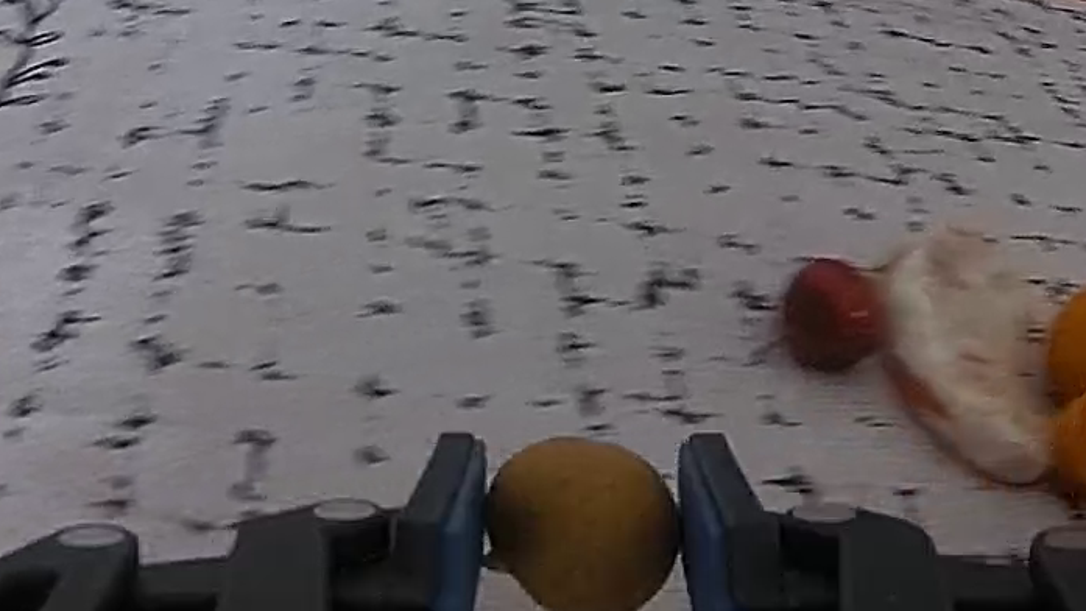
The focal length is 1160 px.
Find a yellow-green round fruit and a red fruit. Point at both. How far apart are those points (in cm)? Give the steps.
Yellow-green round fruit: at (578, 513), depth ≈ 12.9 cm
Red fruit: at (829, 310), depth ≈ 25.8 cm
Offset in the image plane ≈ 5.6 cm
Depth offset = 25.8 - 12.9 = 12.9 cm
Total distance = √(offset in the image plane² + depth offset²) = √(5.6² + 12.9²) = 14.1 cm
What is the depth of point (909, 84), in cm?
42.0
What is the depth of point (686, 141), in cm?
33.9
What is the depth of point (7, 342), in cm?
21.0
